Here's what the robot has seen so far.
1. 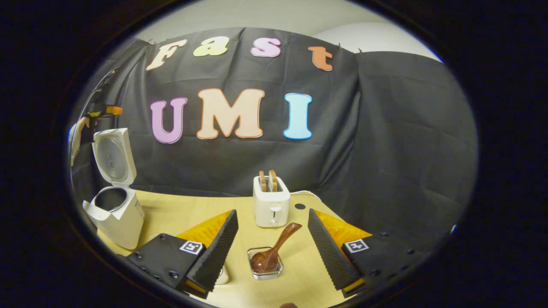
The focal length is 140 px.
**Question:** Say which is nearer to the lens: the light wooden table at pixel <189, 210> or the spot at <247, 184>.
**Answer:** The light wooden table at pixel <189, 210>

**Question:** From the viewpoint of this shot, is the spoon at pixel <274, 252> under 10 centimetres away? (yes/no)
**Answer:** No

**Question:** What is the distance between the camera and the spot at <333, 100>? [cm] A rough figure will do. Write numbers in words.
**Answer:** Seventy-nine centimetres

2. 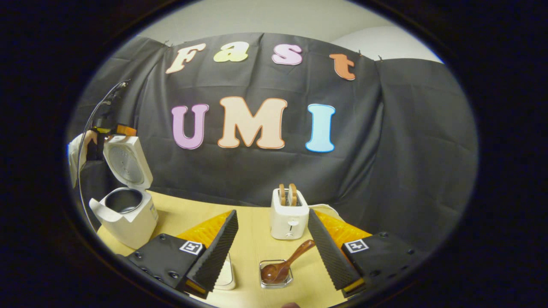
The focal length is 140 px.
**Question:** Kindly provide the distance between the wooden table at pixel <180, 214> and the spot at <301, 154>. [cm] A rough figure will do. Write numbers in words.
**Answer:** Seventy-six centimetres

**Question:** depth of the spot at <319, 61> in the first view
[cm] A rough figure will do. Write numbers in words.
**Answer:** Seventy-three centimetres

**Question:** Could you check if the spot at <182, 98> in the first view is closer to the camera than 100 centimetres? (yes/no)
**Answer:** Yes

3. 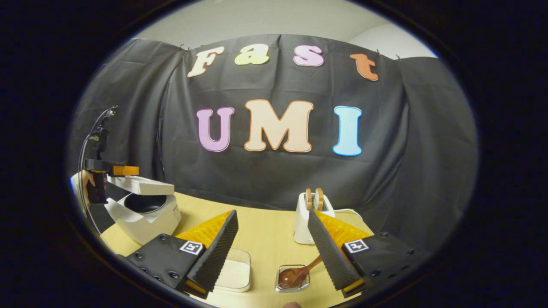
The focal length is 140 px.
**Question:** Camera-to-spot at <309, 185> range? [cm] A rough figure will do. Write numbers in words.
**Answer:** Seventy-seven centimetres

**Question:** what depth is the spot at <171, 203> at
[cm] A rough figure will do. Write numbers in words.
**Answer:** Thirty-seven centimetres

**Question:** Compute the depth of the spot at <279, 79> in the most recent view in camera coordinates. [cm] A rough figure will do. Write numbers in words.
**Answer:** Seventy centimetres

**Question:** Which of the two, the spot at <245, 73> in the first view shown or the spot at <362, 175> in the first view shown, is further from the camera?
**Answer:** The spot at <362, 175> in the first view shown

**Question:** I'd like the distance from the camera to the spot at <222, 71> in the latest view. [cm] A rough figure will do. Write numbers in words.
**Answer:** Seventy-one centimetres

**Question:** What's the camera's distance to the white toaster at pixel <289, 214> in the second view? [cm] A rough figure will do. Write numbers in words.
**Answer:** Forty-three centimetres

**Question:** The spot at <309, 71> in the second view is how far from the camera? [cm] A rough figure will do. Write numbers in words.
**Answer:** Seventy-one centimetres

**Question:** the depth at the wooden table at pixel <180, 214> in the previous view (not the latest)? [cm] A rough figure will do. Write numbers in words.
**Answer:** Fifty centimetres

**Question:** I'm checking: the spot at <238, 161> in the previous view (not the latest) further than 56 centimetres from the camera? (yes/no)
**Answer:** Yes

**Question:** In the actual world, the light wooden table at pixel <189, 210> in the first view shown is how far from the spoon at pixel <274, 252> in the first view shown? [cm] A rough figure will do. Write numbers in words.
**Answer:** Forty-seven centimetres

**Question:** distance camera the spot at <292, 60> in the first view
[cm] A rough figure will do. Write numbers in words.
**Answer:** Seventy centimetres

